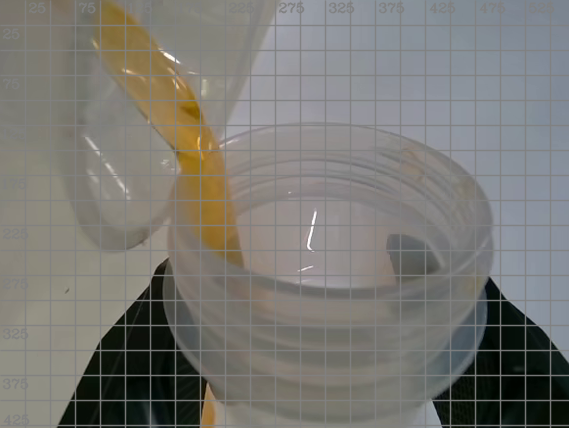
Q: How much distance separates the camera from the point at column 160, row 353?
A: about 6.1 centimeters
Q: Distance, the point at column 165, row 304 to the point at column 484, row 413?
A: about 5.8 centimeters
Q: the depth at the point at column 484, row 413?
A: about 6.5 centimeters
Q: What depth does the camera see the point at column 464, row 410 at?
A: about 6.8 centimeters
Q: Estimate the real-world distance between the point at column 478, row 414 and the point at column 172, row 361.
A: about 5.3 centimeters
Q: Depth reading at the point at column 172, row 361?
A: about 6.3 centimeters
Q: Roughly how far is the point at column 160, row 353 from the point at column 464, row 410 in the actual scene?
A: about 5.4 centimeters
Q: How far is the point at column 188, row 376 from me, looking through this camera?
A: about 6.7 centimeters
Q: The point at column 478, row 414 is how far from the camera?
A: about 6.5 centimeters
